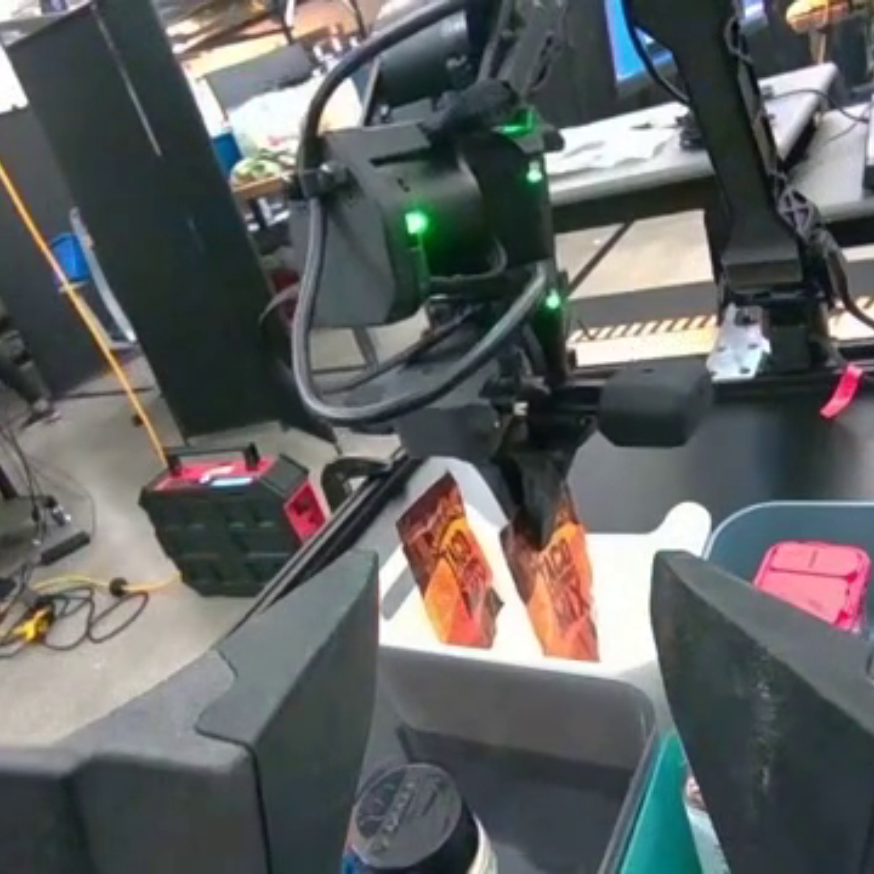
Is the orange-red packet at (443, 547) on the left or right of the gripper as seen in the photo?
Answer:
Left, judging by the image.
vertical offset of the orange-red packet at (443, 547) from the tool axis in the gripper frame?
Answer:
Move 17.1 centimetres down.
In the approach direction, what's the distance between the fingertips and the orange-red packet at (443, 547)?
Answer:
Approx. 33.9 centimetres.
